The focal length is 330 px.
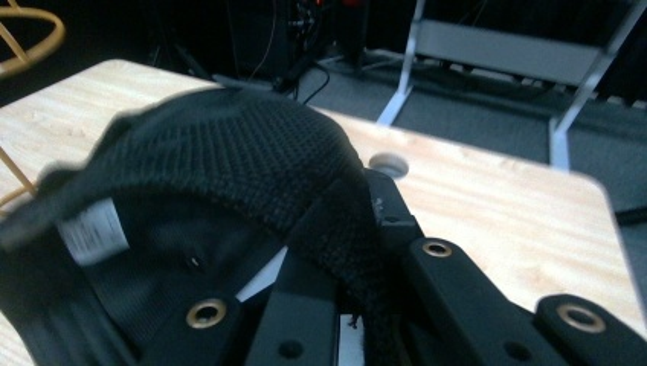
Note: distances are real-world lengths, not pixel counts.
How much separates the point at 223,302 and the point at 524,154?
1.682 meters

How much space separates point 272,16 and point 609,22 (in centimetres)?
149.1

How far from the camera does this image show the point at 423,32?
154.3 cm

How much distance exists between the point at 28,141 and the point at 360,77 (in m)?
1.710

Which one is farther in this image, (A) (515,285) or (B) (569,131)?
(B) (569,131)

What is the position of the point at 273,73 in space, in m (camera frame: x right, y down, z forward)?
(-0.248, -0.552, 1.681)

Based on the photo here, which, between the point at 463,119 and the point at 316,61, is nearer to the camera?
the point at 463,119

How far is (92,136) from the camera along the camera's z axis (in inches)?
17.41

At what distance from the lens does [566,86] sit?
1841 millimetres

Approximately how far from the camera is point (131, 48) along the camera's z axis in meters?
1.379

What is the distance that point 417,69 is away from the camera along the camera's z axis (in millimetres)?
2018

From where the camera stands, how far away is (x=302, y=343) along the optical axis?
50mm

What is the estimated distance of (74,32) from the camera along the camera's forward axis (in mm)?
1158

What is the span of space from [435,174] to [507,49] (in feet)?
4.506

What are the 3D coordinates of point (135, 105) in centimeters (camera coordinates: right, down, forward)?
(-28.5, -11.7, 50.1)

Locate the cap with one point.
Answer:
(229, 153)

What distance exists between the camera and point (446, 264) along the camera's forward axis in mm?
68

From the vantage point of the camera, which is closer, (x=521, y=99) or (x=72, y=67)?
(x=72, y=67)
